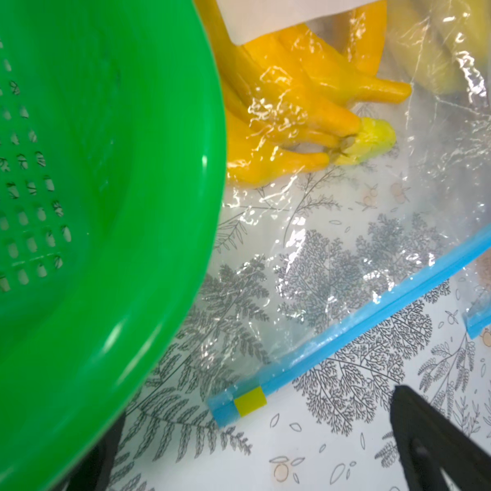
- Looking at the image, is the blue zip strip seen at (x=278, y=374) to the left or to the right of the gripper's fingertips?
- right
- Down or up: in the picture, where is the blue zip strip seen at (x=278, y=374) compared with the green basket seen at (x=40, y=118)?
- down
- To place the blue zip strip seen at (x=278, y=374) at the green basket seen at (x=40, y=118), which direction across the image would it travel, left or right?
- left
